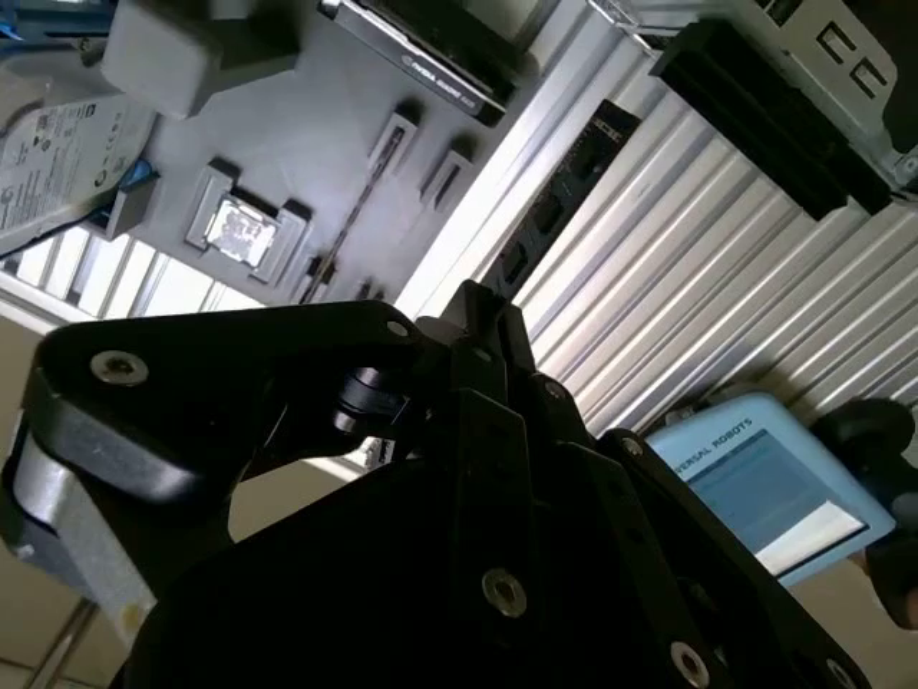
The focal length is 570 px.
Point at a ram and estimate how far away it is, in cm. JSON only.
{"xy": [560, 200], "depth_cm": 14.8}
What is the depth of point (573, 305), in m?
0.383
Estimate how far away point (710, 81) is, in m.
0.184
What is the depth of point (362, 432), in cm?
10.5
